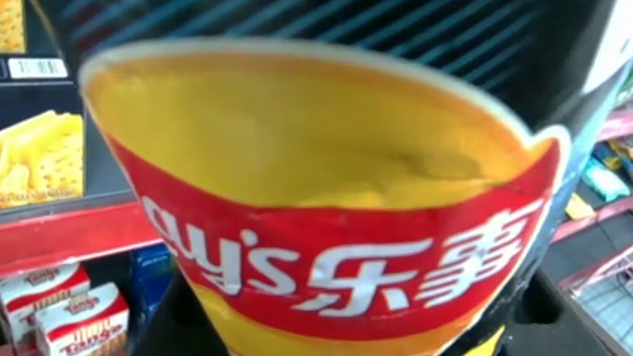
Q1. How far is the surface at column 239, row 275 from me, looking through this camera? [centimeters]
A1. About 5.4 cm.

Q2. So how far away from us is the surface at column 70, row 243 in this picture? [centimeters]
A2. I'd say 36.0 cm.

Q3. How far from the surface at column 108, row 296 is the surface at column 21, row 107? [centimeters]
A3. About 34.8 cm, straight-line.

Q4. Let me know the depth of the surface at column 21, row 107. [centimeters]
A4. Approximately 29.9 cm.

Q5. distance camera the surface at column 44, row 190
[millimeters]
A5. Around 345 mm.

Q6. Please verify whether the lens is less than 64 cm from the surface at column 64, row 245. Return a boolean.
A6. True

